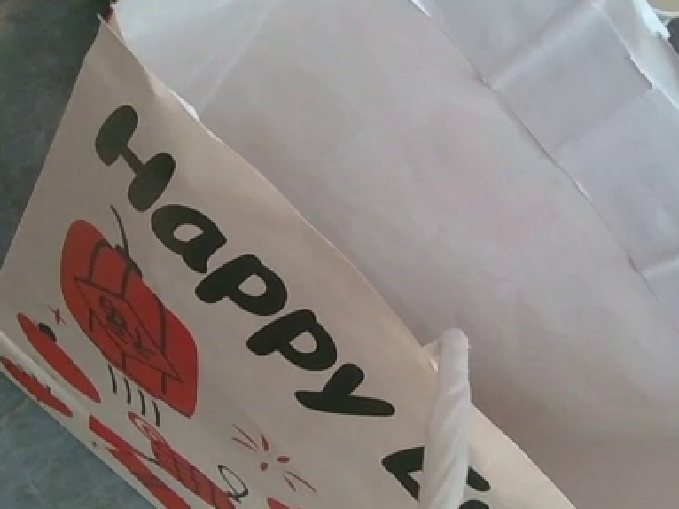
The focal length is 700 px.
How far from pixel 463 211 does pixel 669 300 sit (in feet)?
0.254

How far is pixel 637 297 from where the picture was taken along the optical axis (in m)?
0.233

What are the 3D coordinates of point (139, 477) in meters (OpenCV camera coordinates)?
(-0.087, 0.098, 0.304)

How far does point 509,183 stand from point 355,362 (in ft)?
0.442

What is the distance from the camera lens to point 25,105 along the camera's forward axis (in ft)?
1.176

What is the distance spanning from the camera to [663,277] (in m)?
0.223

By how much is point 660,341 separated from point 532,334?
49 mm

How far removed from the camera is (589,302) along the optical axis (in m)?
0.247

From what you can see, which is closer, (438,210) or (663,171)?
(663,171)

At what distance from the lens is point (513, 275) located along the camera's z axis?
0.857 ft

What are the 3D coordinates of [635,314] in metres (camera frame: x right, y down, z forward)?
(0.103, 0.021, 0.237)

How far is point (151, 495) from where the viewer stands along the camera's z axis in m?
0.314

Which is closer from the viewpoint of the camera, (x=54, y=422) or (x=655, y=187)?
(x=655, y=187)

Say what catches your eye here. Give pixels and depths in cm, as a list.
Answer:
- white paper bag (527,259): 25.4 cm

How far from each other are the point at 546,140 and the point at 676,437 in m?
0.117

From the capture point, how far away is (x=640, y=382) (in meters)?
0.246

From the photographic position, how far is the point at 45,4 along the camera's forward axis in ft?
1.242

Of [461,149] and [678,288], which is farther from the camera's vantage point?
[461,149]
